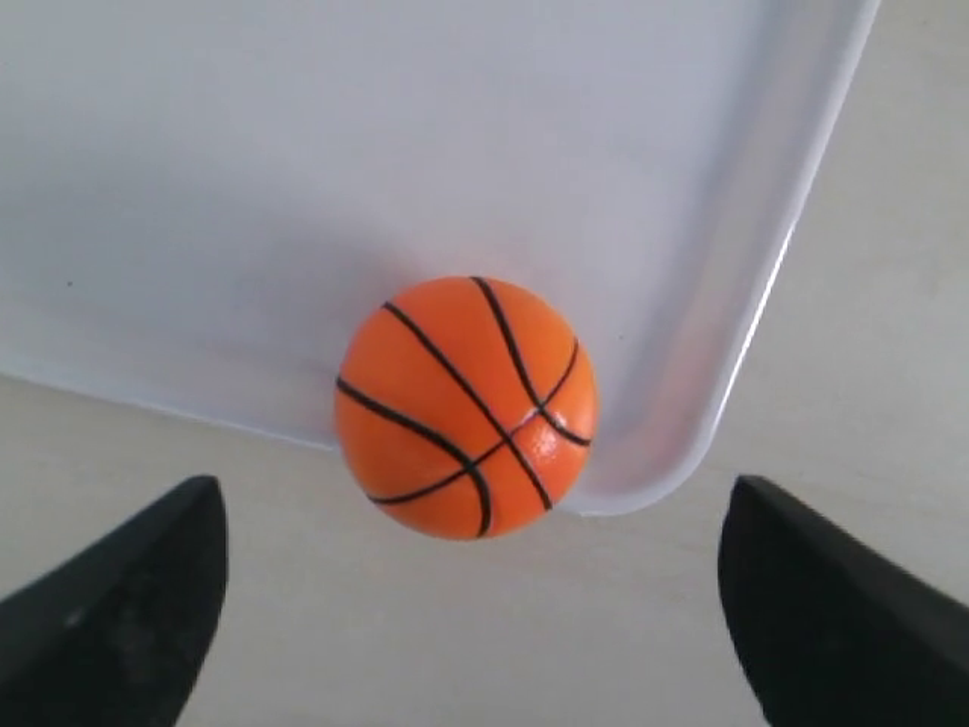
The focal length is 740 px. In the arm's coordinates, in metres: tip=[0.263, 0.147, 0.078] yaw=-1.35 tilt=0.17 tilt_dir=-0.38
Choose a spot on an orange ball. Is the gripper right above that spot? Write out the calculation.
Orange ball: pixel (465, 408)
Where the gripper would land: (465, 470)
Offset right in the image ≈ -0.001 m
Offset up in the image ≈ 0.011 m
Image right, in the arm's axes = (cos(yaw), sin(yaw)) = (cos(-1.35), sin(-1.35)) = (0.219, -0.976)
Image up, in the arm's axes = (-sin(yaw), cos(yaw)) = (0.976, 0.219)
Move = offset right × image right + offset up × image up = -0.001 × (0.219, -0.976) + 0.011 × (0.976, 0.219) = (0.011, 0.003) m
New position = tip + move = (0.263, 0.147) + (0.011, 0.003) = (0.274, 0.150) m
Distance to move = √(0.011² + 0.003²) = 0.011 m
Lined up (within 0.02 m)? 0.011 < 0.02, so yes
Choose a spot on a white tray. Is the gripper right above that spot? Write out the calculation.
White tray: pixel (230, 174)
Where the gripper would land: (465, 470)
Offset right in the image ≈ -0.054 m
Offset up in the image ≈ 0.054 m
Image right, in the arm's axes = (cos(yaw), sin(yaw)) = (cos(-1.35), sin(-1.35)) = (0.219, -0.976)
Image up, in the arm's axes = (-sin(yaw), cos(yaw)) = (0.976, 0.219)
Move = offset right × image right + offset up × image up = -0.054 × (0.219, -0.976) + 0.054 × (0.976, 0.219) = (0.041, 0.065) m
New position = tip + move = (0.263, 0.147) + (0.041, 0.065) = (0.304, 0.212) m
Distance to move = √(0.041² + 0.065²) = 0.077 m
Lined up (within 0.02 m)? 0.077 ≥ 0.02, so no
